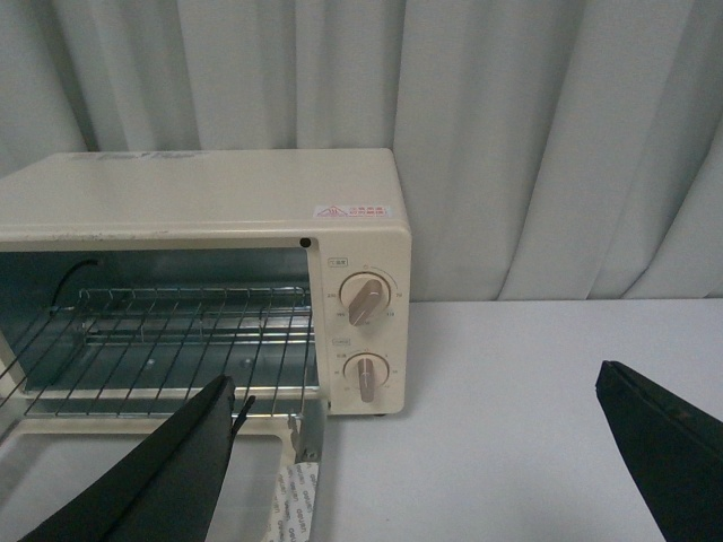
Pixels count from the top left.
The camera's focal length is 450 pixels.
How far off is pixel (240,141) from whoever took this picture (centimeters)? About 46.2 cm
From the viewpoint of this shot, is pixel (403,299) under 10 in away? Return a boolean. False
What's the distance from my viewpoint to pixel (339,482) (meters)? About 0.372 m
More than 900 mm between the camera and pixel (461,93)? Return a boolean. False
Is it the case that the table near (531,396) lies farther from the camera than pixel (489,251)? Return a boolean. False
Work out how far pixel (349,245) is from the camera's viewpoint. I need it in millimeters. About 307 mm
